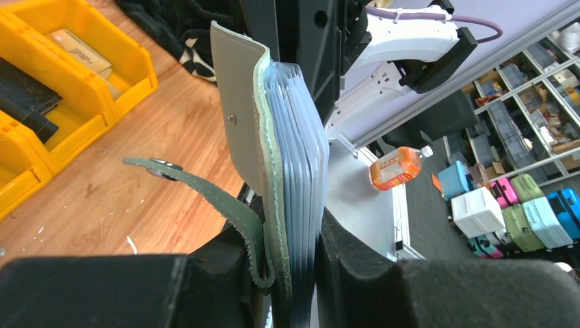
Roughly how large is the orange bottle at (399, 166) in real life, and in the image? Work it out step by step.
Actual size ≈ 20.7 cm
Opposite edges: (371, 180), (432, 150)
Size in the image = sqrt((432 - 371)^2 + (180 - 150)^2) = 68 px
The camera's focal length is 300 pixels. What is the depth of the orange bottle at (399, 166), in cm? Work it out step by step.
Depth = focal length * actual size / size in the image = 300 * 20.7 / 68 = 91.3 cm
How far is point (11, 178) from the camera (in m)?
0.36
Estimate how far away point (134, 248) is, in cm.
42.1
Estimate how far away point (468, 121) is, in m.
2.37
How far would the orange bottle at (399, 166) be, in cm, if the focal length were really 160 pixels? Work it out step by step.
Depth = focal length * actual size / size in the image = 160 * 20.7 / 68 = 48.7 cm
